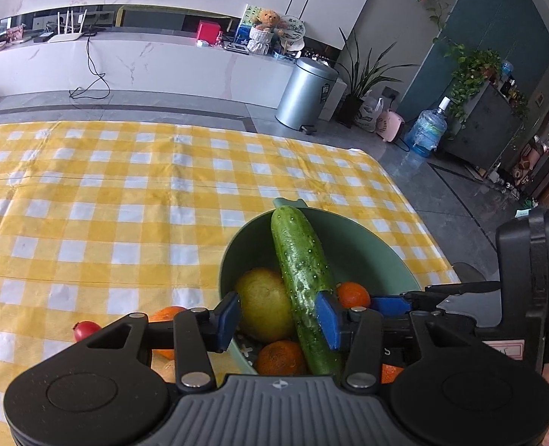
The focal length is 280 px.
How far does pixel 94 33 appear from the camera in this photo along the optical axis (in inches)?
43.23

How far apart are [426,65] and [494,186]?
2.116 meters

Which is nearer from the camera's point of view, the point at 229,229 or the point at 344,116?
the point at 229,229

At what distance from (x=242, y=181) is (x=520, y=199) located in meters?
5.017

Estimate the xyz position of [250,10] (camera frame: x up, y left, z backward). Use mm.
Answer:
(1302, 152, -1362)

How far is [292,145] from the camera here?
20.98 inches

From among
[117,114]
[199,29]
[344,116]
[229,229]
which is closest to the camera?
[229,229]

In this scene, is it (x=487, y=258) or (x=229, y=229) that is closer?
(x=229, y=229)

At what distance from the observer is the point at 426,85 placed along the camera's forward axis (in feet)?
6.689

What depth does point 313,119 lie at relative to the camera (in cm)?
156.0

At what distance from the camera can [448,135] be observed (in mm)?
2209

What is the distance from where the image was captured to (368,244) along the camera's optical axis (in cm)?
28.5

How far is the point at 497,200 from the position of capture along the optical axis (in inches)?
98.32

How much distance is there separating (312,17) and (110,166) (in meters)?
1.788

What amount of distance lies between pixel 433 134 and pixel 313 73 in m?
1.340

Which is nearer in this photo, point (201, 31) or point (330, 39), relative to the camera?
point (201, 31)

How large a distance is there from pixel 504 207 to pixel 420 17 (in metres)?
2.312

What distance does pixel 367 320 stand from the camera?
0.299 feet

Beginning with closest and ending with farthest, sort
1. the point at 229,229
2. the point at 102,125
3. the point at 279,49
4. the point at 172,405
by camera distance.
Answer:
the point at 172,405, the point at 229,229, the point at 102,125, the point at 279,49

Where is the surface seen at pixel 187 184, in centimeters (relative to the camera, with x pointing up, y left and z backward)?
(5.2, 11.6, -36.0)

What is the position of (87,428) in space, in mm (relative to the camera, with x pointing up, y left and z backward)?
(-41, 38, -35)

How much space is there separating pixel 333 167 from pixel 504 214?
9.676 feet

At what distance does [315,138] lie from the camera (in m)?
1.595
